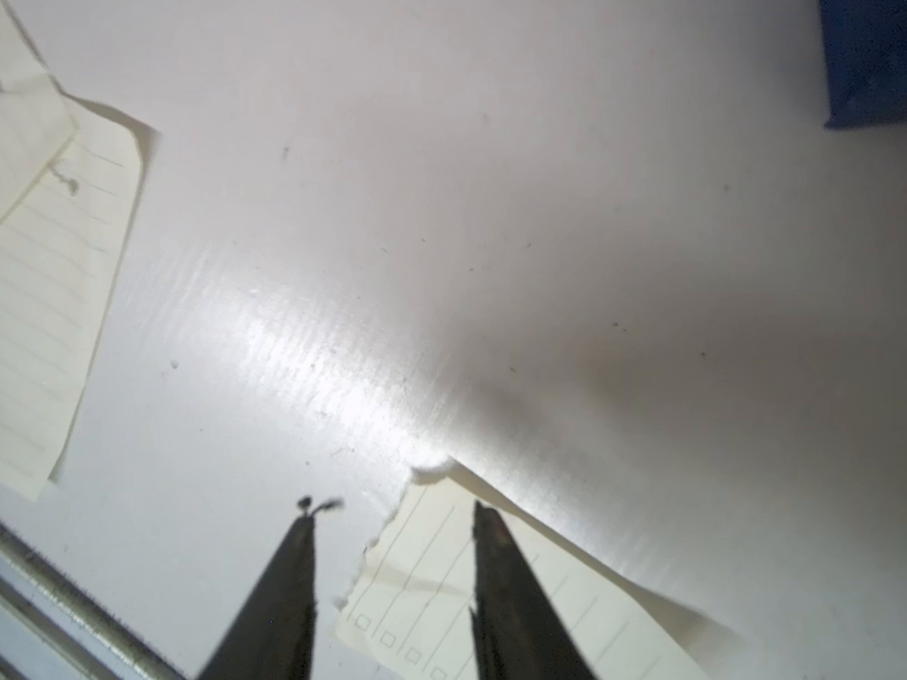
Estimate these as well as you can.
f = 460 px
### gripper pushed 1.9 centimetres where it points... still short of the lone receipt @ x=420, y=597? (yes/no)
yes

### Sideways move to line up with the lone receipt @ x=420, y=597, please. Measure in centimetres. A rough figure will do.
For the lone receipt @ x=420, y=597: 1 centimetre right.

